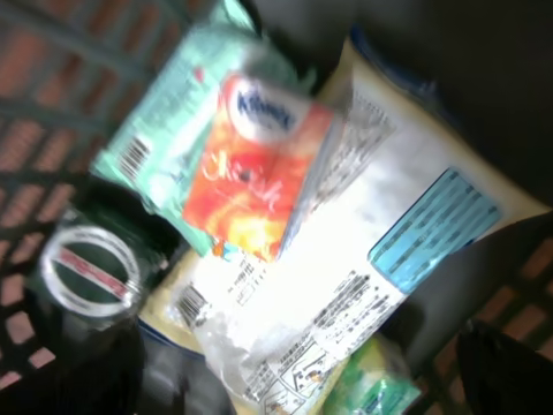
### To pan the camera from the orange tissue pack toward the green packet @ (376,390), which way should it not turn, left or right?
left

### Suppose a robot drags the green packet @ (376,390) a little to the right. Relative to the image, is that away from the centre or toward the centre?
away from the centre

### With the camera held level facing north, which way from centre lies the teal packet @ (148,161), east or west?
west

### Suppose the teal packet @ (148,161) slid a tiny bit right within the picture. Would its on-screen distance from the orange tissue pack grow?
no

